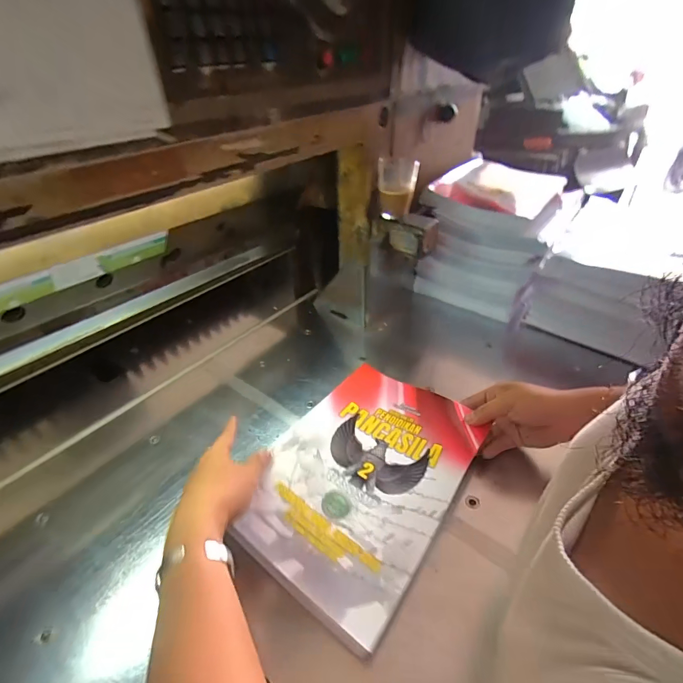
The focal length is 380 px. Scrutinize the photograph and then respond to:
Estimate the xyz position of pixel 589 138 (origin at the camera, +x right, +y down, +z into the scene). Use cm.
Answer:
(104.2, -85.5, 161.5)

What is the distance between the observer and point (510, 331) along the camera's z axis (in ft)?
2.46

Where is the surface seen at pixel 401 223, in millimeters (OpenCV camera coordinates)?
(105, -206, 672)

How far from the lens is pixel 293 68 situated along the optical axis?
40.9cm

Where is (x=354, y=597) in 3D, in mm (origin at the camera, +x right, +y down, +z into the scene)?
(12, 248, 371)

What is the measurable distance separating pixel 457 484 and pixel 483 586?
101 millimetres

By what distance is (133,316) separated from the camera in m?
0.56

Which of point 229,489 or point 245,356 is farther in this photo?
point 245,356

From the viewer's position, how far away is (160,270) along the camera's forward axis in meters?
0.55

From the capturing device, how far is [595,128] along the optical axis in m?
1.55

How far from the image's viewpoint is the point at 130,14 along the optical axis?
27.5 cm

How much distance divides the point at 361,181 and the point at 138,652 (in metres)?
0.82

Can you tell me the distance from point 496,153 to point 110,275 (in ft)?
5.35

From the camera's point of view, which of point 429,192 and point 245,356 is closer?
point 429,192

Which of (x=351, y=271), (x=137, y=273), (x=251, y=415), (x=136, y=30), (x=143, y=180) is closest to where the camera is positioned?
(x=136, y=30)

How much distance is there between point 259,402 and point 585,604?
49.9 cm

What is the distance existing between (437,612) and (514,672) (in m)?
0.20

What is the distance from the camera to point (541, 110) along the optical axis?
164.3 centimetres

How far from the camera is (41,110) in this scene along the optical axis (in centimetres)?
25.5

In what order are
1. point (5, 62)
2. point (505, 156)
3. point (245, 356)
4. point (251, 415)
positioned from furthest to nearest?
1. point (505, 156)
2. point (245, 356)
3. point (251, 415)
4. point (5, 62)

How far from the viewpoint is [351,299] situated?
736mm

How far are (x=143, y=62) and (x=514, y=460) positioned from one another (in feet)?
1.89

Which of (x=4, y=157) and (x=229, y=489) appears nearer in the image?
(x=4, y=157)
